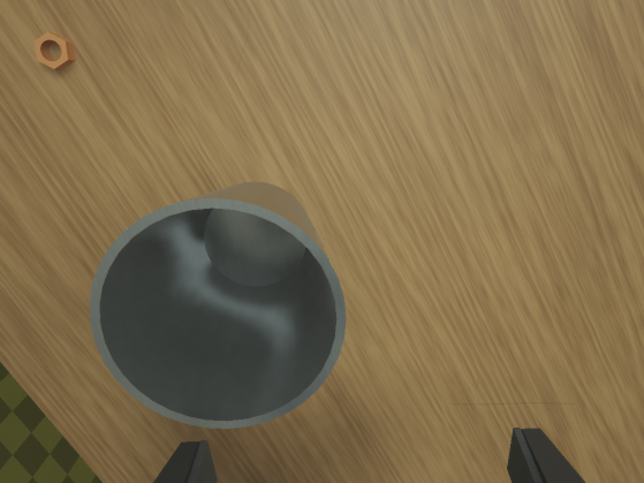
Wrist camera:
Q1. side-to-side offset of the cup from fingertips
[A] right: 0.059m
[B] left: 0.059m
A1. B

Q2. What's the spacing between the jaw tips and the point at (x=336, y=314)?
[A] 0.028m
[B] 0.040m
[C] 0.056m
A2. B

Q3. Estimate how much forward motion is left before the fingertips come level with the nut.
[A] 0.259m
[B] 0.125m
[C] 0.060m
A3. B

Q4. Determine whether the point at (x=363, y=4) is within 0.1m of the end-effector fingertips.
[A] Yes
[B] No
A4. B

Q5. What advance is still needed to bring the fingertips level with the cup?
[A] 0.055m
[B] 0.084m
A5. B

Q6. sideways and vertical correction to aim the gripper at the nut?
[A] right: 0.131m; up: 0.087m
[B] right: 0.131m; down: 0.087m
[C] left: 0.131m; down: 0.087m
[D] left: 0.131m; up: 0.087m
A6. D

